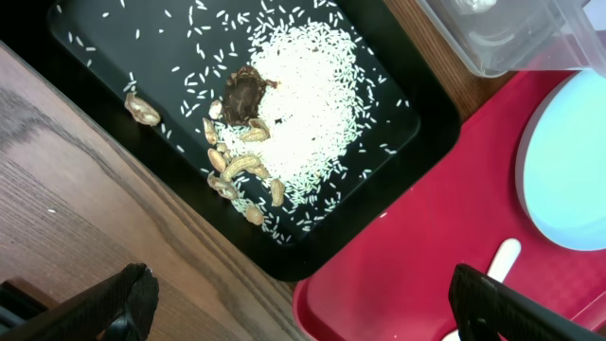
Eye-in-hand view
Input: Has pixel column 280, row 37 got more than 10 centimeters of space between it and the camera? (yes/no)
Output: Yes.
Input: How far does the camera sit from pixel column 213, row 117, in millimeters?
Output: Maybe 234 millimeters.
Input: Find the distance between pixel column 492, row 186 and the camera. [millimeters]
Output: Estimated at 288 millimeters.
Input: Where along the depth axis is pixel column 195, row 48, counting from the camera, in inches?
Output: Close to 8.7 inches.
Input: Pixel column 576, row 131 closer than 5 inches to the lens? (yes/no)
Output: No.
